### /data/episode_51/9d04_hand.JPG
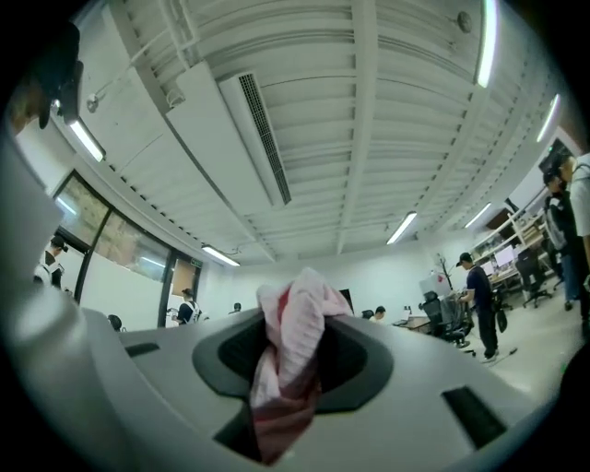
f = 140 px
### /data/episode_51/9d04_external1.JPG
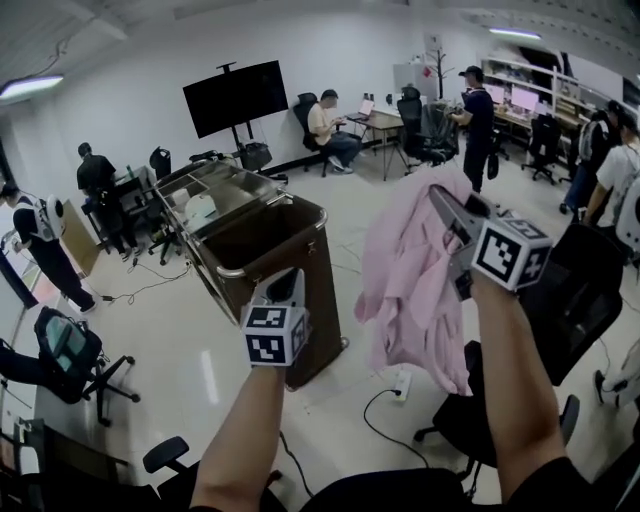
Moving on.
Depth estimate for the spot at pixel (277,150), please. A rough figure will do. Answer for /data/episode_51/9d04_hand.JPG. 1.2 metres
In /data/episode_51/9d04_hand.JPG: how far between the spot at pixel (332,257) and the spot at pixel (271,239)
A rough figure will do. 1.8 metres
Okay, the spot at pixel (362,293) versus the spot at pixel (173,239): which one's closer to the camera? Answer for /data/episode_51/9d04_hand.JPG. the spot at pixel (173,239)
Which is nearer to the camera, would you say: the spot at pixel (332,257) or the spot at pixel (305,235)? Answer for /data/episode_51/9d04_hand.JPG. the spot at pixel (305,235)
